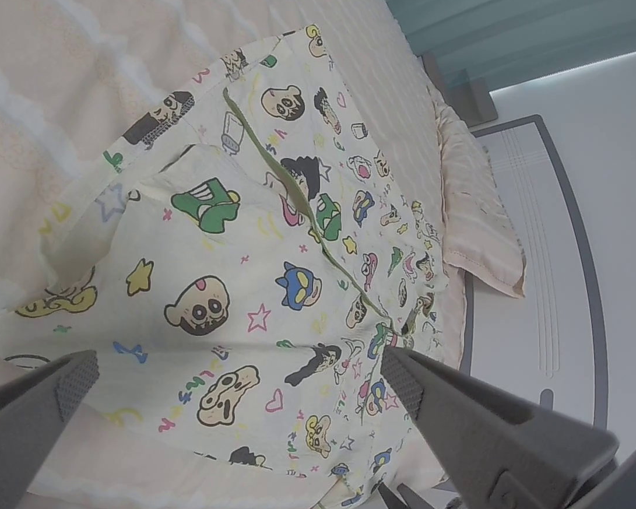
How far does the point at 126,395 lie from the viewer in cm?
13.4

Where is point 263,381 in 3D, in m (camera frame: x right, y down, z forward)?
(-0.037, 0.095, 0.218)

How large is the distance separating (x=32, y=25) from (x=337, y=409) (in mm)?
407

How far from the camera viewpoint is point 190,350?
17.0 centimetres

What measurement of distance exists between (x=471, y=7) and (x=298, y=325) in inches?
66.33

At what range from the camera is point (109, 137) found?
0.13m

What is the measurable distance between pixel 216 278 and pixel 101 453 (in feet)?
0.41

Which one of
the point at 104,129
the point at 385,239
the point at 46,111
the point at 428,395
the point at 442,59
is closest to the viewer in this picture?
the point at 428,395

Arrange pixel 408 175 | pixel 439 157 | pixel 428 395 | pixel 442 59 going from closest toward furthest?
pixel 428 395
pixel 408 175
pixel 439 157
pixel 442 59

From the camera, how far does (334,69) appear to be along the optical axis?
369 mm

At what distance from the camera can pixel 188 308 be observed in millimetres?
172

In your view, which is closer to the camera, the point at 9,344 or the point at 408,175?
the point at 9,344

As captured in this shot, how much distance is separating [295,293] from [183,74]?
19.7cm

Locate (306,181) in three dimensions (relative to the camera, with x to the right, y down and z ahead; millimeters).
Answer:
(-9, -64, 266)

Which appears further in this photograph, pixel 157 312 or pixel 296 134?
pixel 296 134

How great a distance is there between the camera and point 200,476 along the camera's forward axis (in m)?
0.18

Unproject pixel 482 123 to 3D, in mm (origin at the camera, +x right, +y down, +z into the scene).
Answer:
(878, -627, 1424)

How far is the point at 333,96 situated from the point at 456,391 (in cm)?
38.1

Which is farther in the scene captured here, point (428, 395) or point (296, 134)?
point (296, 134)

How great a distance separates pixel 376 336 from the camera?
38.9 cm

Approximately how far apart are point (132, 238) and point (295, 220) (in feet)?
0.48

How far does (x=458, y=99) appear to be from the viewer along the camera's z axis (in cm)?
154.1

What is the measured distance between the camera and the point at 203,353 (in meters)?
0.17
